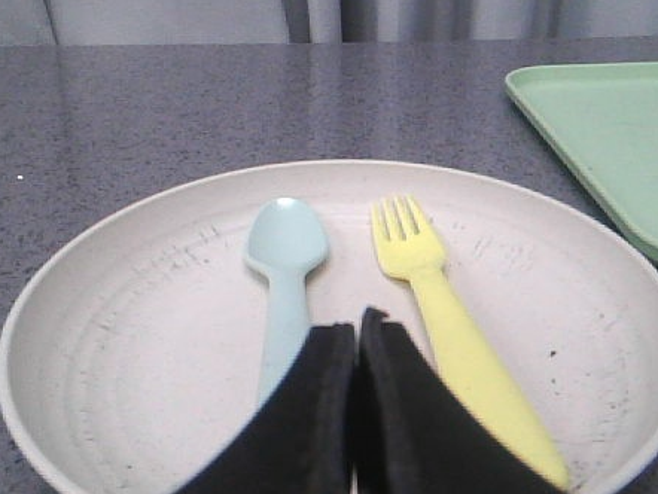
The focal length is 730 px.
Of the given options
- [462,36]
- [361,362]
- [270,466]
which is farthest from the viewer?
[462,36]

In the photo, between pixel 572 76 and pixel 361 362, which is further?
pixel 572 76

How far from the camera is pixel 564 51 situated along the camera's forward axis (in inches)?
22.81

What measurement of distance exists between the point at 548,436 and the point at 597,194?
0.163 meters

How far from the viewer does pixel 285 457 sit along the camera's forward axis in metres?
0.079

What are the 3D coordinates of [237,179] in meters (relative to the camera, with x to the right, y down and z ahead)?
(-0.038, -0.029, 0.307)

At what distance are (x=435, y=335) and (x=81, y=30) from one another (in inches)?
19.62

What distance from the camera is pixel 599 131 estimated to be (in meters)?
0.411

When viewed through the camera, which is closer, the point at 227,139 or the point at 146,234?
the point at 146,234

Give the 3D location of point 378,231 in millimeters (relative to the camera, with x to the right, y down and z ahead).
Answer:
(21, -6, 301)

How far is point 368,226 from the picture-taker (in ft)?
1.018

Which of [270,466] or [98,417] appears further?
[98,417]

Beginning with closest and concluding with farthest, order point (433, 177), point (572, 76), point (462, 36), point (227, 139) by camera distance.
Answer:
point (433, 177), point (227, 139), point (572, 76), point (462, 36)

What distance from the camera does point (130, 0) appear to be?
60.2 cm

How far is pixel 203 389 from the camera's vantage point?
0.753 feet

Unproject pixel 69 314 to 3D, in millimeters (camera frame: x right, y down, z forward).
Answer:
(-84, 22, 244)

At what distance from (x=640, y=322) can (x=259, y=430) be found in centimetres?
17.9

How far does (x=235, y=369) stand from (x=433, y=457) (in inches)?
6.48

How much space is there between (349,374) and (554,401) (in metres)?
0.135

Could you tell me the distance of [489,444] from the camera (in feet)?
0.269

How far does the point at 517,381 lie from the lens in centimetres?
22.9

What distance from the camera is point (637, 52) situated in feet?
1.880

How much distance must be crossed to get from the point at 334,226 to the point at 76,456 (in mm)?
147
